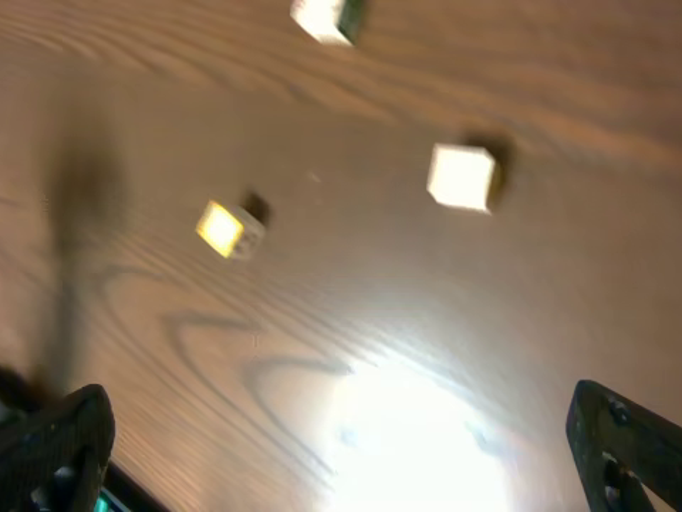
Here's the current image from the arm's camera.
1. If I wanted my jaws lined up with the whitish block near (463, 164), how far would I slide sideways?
right: 3.0 inches
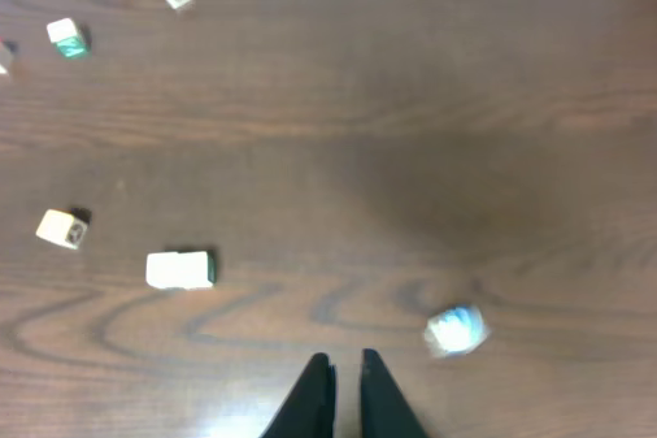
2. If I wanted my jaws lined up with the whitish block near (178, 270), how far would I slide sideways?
left: 6.5 inches
